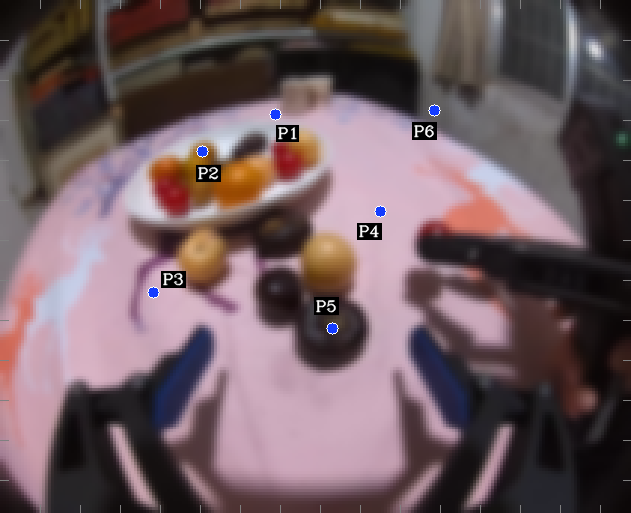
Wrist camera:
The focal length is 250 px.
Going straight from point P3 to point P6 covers 1.881 meters.
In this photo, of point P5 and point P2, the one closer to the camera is point P5.
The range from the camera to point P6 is 1.366 meters.
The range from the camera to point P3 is 0.167 meters.
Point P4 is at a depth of 0.238 meters.
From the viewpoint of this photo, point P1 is 0.492 meters away.
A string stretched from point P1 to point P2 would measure 0.300 meters.
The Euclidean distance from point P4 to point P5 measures 0.148 meters.
